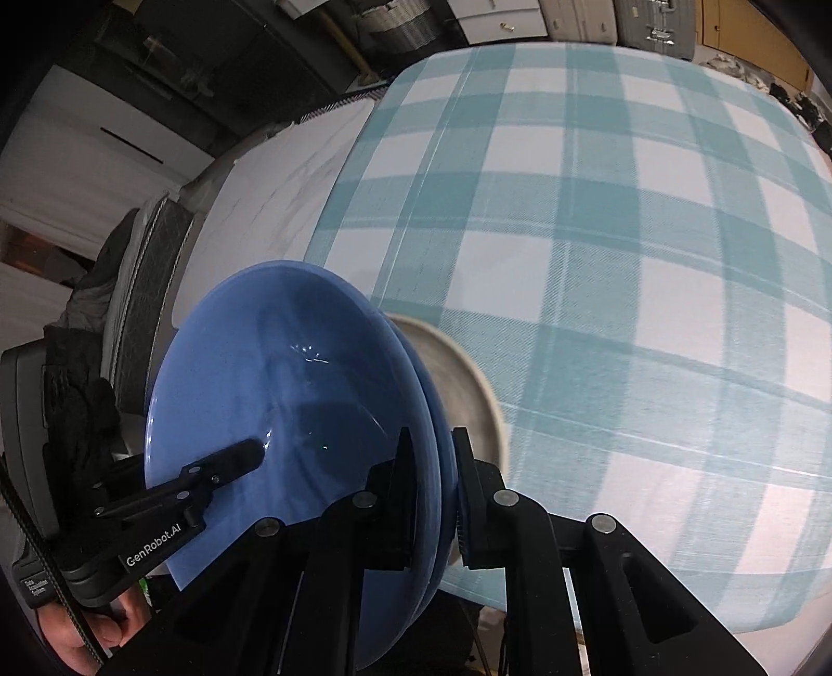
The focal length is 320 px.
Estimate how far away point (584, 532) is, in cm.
6.6
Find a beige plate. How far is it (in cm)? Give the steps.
Pixel: (463, 375)
Edge pixels: (422, 321), (506, 470)
Size in pixels = sqrt((506 - 422)^2 + (470 - 321)^2) = 171 px
Physical size: about 10.9 cm
Depth = focal length * physical size / size in pixels = 320 * 10.9 / 171 = 20.4 cm
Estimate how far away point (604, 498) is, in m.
0.180
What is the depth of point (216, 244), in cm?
64.2
